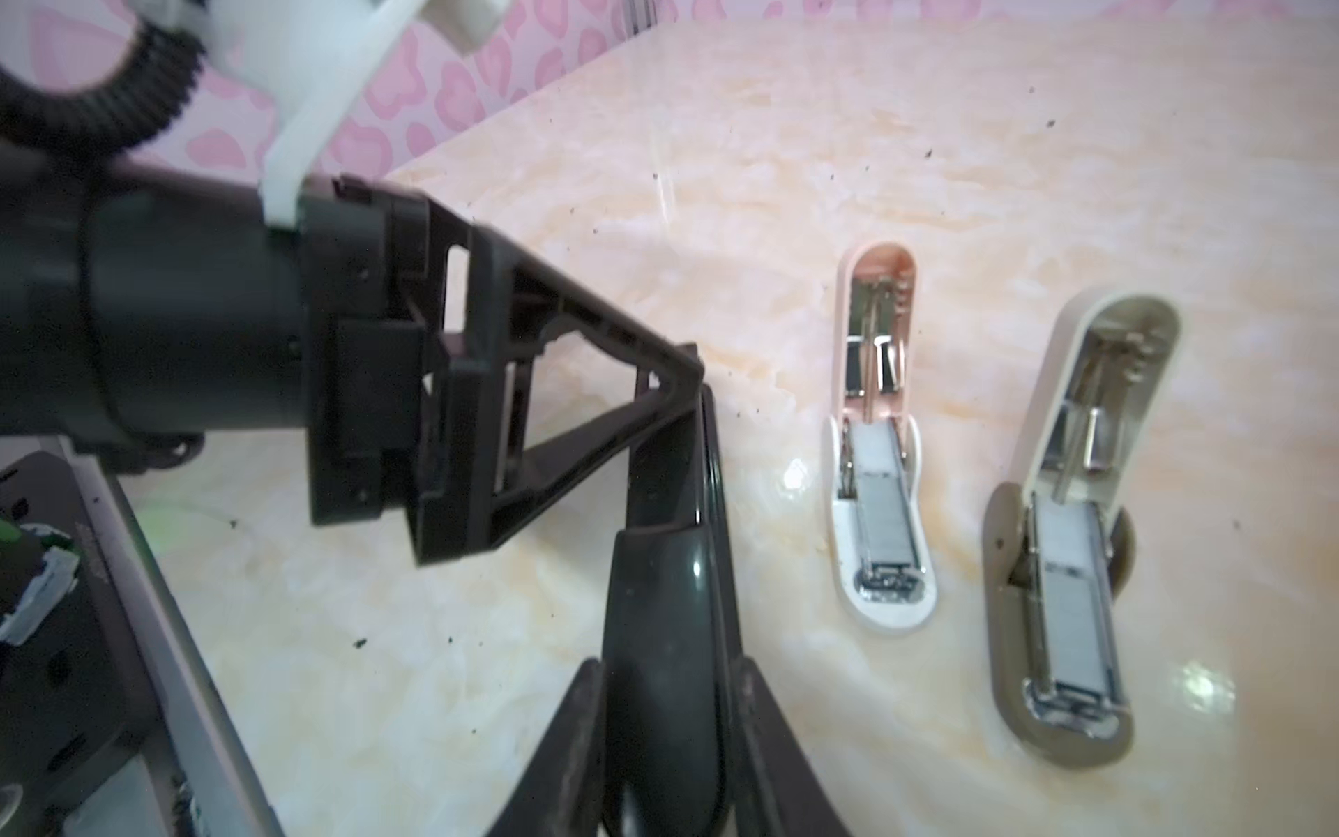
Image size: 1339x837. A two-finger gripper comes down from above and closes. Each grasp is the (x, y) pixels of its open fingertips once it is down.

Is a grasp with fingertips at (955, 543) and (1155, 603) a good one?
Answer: Yes

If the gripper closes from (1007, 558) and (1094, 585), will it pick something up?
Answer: No

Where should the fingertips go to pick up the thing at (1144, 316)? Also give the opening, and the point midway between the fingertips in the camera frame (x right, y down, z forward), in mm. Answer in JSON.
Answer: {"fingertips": [[961, 534], [1177, 580]], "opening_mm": 49, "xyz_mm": [109, 35, 129]}

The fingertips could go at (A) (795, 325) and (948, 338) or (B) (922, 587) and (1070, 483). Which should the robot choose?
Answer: A

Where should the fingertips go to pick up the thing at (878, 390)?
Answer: [[803, 475], [944, 483]]

